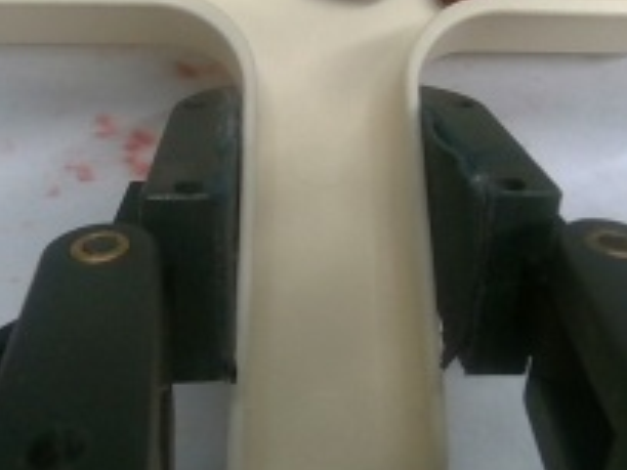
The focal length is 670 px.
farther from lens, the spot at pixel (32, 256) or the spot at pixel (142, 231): spot at pixel (32, 256)
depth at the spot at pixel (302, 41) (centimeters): 10.6
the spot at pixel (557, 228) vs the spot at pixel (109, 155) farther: spot at pixel (109, 155)
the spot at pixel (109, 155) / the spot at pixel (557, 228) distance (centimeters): 7.7
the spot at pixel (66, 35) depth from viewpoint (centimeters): 10.1
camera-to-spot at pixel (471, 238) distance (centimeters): 7.4
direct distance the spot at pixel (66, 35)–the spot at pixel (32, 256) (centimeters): 3.7
